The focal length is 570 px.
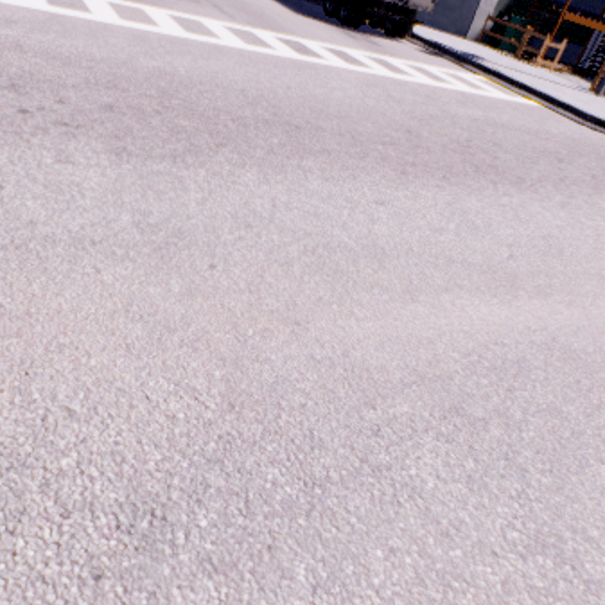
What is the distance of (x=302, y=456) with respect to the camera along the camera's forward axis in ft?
10.7

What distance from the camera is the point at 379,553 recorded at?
283cm

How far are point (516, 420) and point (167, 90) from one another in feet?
23.3

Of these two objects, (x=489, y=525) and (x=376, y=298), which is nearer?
(x=489, y=525)

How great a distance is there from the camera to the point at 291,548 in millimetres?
2722

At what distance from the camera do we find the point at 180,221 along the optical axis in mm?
5321

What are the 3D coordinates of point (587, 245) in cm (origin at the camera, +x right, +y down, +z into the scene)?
(381, -73, 790)

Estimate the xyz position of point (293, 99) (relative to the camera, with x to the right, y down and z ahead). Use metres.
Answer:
(-0.17, -3.51, 10.37)

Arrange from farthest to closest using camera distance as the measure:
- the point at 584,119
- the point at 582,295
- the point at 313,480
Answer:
1. the point at 584,119
2. the point at 582,295
3. the point at 313,480

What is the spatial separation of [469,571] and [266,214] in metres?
4.02

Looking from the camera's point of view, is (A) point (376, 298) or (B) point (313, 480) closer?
(B) point (313, 480)

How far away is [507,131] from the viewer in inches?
513

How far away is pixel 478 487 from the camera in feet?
11.2

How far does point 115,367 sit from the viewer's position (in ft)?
11.4

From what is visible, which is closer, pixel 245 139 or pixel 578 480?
pixel 578 480

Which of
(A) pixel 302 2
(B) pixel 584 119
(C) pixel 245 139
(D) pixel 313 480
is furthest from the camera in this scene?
(A) pixel 302 2

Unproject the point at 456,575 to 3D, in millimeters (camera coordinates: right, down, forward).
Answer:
(782, 1395, 2850)

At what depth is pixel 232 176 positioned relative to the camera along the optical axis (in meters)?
6.58

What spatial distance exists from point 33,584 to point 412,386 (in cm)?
271

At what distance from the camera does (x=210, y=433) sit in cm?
322

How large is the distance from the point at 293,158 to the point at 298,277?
311cm

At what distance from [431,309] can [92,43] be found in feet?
26.3

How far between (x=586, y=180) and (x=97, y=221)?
9486 millimetres
